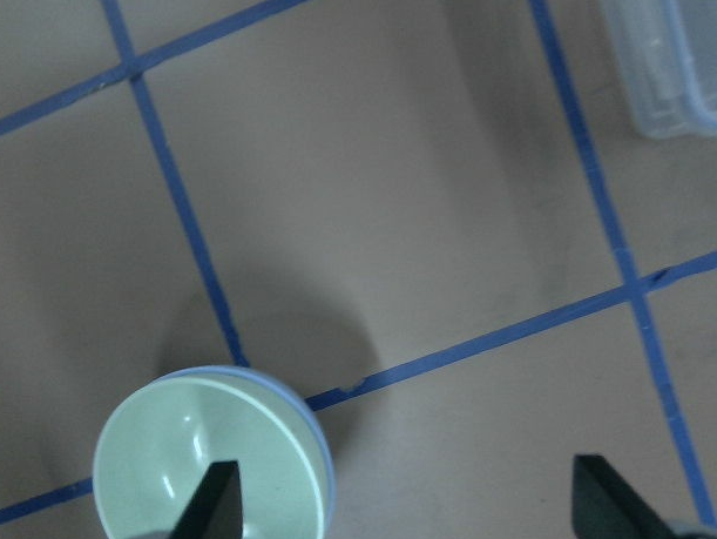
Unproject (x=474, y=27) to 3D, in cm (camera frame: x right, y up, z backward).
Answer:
(6.9, 14.4, -32.6)

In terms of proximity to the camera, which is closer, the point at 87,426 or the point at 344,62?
the point at 344,62

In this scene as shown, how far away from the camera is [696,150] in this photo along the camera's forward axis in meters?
0.321

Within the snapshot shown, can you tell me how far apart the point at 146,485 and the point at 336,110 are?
254 millimetres

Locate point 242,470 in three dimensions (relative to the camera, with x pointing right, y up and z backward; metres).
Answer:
(-0.073, -0.127, -0.345)

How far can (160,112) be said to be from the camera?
13.58 inches

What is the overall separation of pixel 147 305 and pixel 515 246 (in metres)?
0.238

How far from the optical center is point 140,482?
32.6 centimetres

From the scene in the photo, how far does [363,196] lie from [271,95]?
0.084 metres

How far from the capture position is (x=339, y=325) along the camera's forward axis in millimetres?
346

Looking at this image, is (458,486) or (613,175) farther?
(458,486)

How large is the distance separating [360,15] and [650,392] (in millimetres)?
291

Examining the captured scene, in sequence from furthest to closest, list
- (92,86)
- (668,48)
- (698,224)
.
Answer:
(92,86) → (698,224) → (668,48)

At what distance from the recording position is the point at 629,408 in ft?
1.104

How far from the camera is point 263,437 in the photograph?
0.340 metres

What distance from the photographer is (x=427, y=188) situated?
1.101ft

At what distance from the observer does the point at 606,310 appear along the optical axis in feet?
1.093

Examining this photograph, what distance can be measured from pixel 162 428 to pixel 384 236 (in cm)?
17.9

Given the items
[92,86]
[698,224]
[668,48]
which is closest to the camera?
[668,48]

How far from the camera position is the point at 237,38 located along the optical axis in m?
0.337

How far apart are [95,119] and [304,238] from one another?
154 mm

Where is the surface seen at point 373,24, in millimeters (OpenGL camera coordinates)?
(9, 148, -330)
